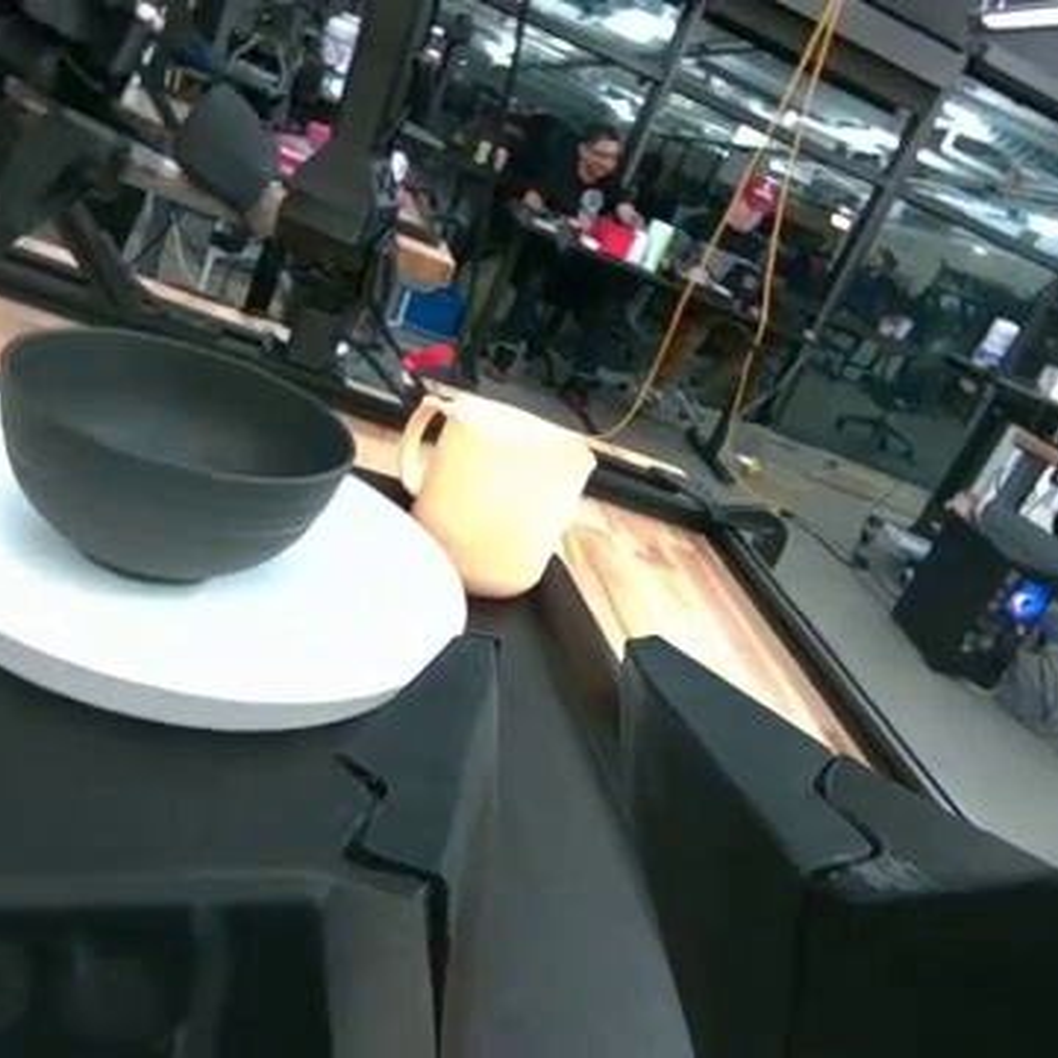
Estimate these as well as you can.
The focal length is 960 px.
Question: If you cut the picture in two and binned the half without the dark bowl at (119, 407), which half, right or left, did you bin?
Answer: right

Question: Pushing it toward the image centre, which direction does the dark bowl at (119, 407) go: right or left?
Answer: right

